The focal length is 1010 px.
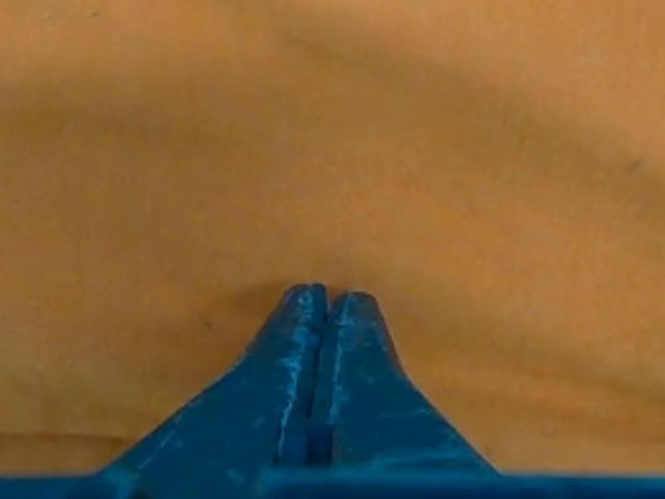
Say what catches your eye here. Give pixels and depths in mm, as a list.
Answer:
- orange cloth [390, 39]: 159 mm

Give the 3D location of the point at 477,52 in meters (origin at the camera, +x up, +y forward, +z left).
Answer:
(0.032, 0.160, -0.023)

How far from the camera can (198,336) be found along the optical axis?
6.24 inches

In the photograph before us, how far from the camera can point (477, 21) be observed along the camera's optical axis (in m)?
0.159

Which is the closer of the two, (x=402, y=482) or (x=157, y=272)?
(x=402, y=482)

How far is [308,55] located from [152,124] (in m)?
0.027

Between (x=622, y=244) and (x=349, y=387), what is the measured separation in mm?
76

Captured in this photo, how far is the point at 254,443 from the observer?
3.51 inches

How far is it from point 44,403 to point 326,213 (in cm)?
5.3

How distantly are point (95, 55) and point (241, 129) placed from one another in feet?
0.083

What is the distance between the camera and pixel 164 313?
0.518ft

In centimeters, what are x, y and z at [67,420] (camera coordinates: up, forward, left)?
(-2.7, 16.0, 4.1)

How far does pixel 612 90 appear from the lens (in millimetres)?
161

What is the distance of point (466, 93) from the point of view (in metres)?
0.160

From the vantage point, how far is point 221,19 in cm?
15.7

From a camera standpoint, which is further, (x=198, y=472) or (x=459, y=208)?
(x=459, y=208)

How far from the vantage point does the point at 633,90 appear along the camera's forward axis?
16.1cm
